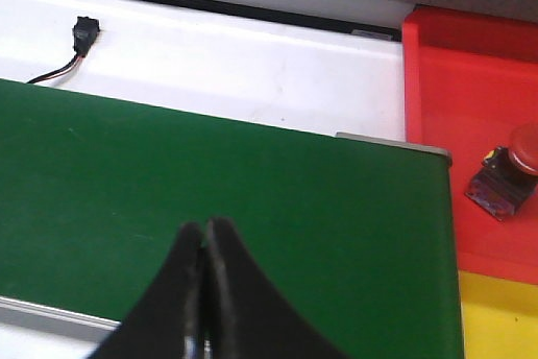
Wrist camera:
fingertip move to the yellow tray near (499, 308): Right 20.2cm / down 17.6cm / forward 19.4cm
the red button distance from fingertips: 31.6cm
